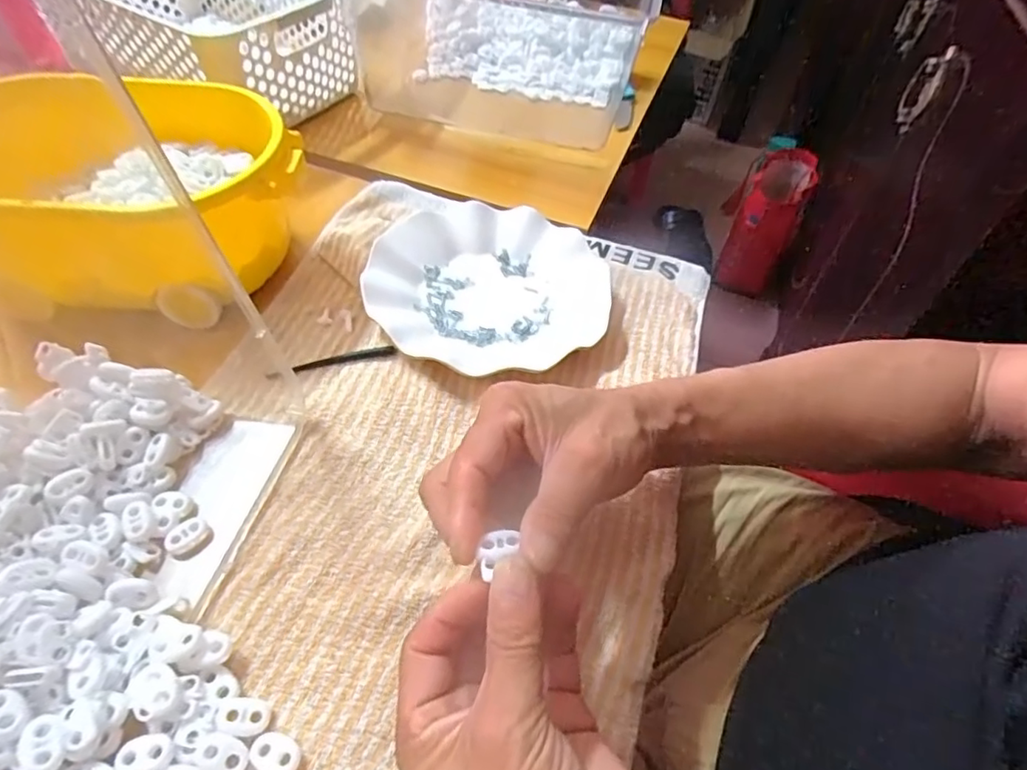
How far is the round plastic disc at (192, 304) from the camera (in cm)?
41.2
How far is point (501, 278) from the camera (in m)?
0.45
